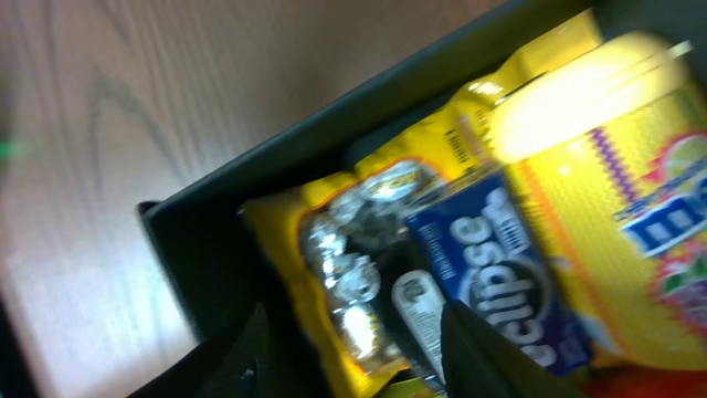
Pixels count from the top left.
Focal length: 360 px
distance camera the spot at (554, 269)
Answer in meters.
0.119
what depth is the spot at (73, 79) at
Answer in meters.
0.233
Depth of the spot at (24, 186) minus depth of the spot at (292, 273) (meters)?
0.093
Between the spot at (663, 223) and the spot at (554, 269), how far is it (meters)?
0.035
Say the depth of the spot at (663, 223). Answer in meters.
0.091
Work out how far the spot at (339, 160) is from the camera's viewpoint. Answer in meters.
0.171
